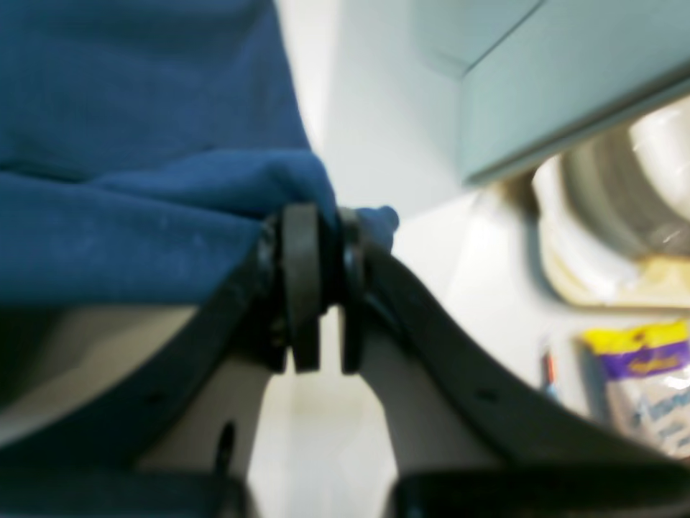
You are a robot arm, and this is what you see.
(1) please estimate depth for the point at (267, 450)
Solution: 24 cm, roughly.
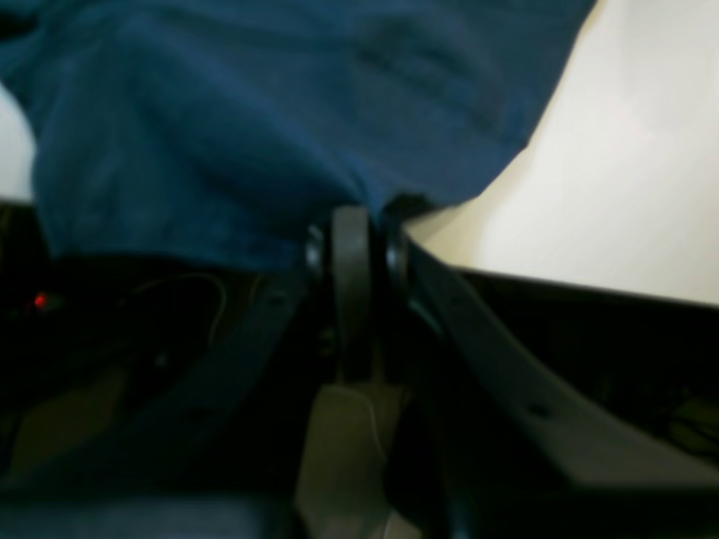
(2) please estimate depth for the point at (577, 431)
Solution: 5 cm, roughly.
